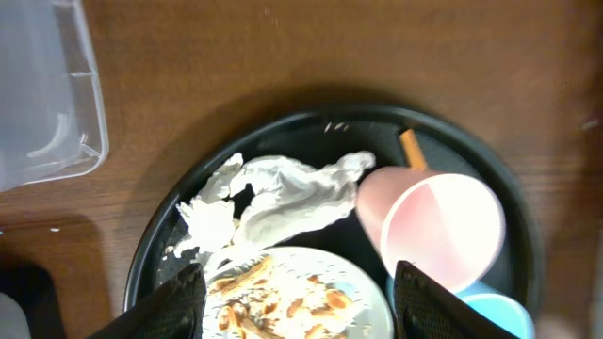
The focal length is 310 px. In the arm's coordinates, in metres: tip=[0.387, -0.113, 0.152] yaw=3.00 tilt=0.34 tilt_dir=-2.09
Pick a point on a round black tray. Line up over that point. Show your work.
Round black tray: pixel (367, 126)
Spot straight below the gripper: (277, 188)
Gap right in the image ~ 0.074 m
Gap up in the image ~ 0.048 m
Image right, in the arm's axes = (cos(yaw), sin(yaw)) = (cos(3.00), sin(3.00)) = (-0.990, 0.141)
Image up, in the arm's axes = (-sin(yaw), cos(yaw)) = (-0.141, -0.990)
Move = gap right * image right + gap up * image up = 0.074 * (-0.990, 0.141) + 0.048 * (-0.141, -0.990) = (-0.080, -0.037) m
Target = tip + move = (0.387, -0.113) + (-0.080, -0.037) = (0.307, -0.150) m
Distance to move = sqrt((-0.080)**2 + (-0.037)**2) = 0.088 m
Lined up before moving (within 0.02 m)? 0.088 >= 0.02, so no
